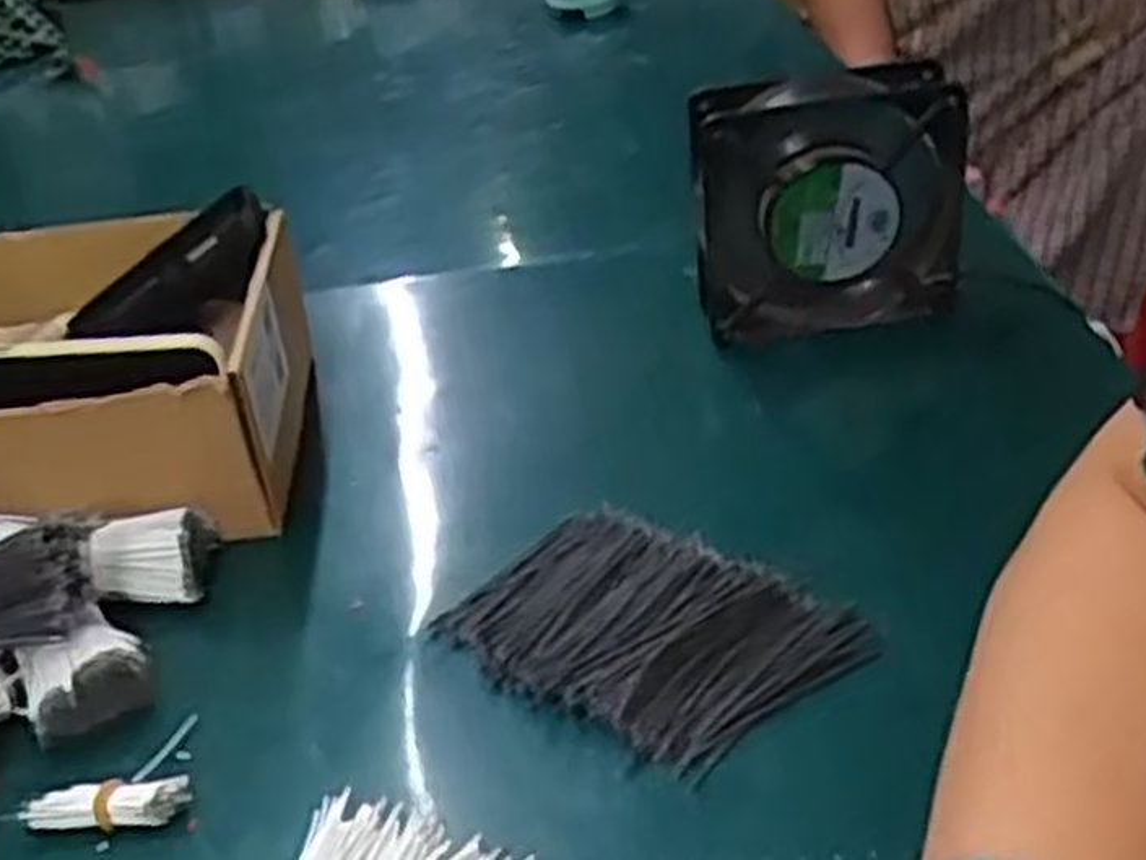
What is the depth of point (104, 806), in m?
0.408
